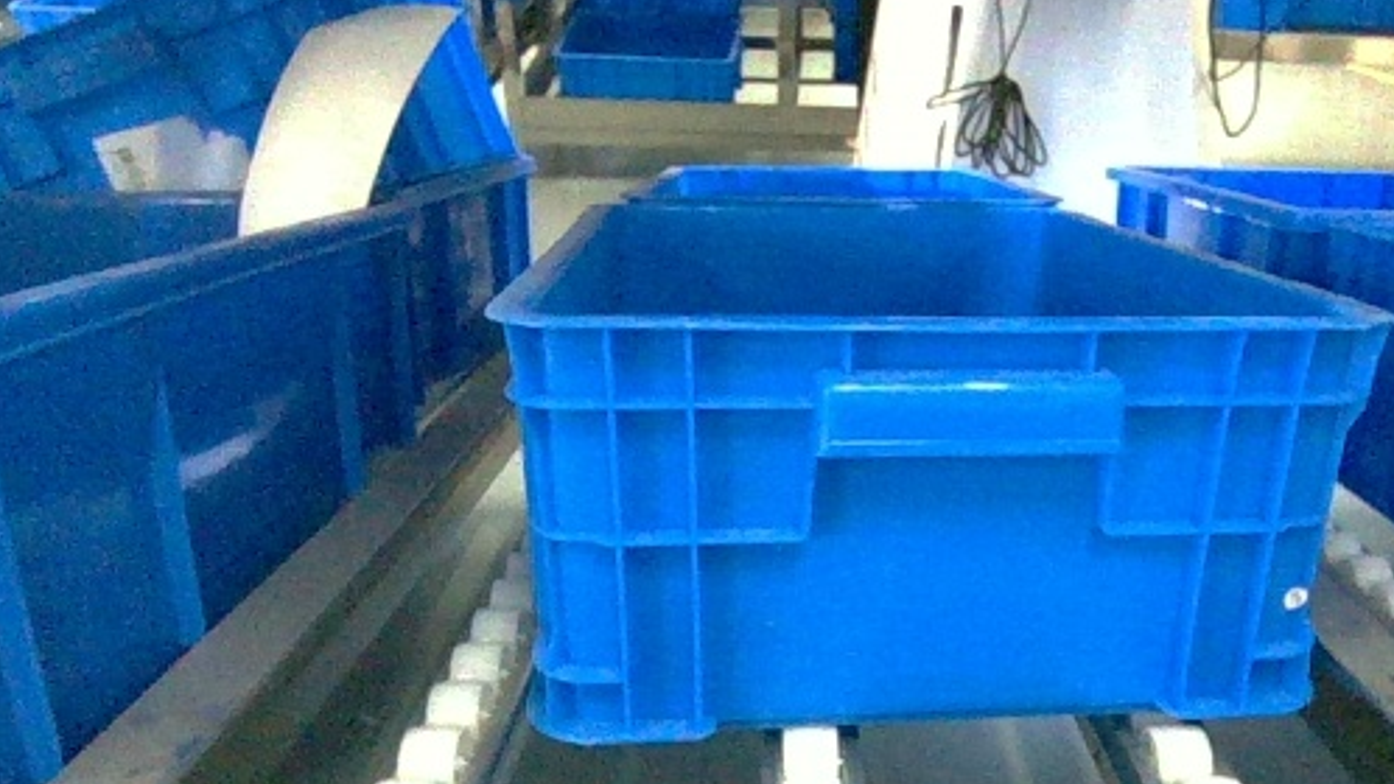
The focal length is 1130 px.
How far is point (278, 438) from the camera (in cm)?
55.5
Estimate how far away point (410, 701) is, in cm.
49.4
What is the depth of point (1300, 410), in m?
0.404
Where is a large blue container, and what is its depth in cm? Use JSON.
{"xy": [869, 460], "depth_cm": 39.1}
